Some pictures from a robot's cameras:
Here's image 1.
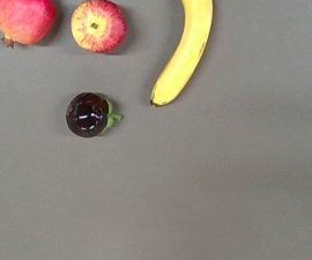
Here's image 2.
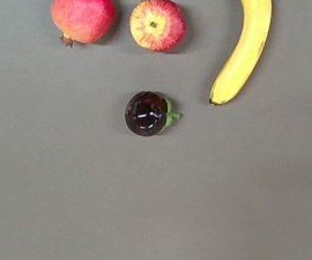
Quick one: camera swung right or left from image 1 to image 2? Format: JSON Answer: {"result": "left"}
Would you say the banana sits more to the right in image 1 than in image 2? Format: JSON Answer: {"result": "no"}
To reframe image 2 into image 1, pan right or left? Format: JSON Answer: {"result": "right"}
